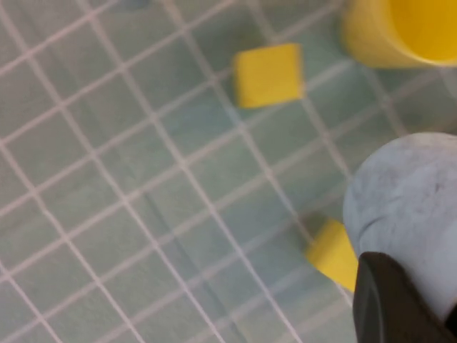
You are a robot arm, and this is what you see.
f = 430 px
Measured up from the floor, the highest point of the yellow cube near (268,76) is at 0.038 meters.
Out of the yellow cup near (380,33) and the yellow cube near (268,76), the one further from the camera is the yellow cube.
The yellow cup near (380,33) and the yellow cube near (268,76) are 0.069 meters apart.
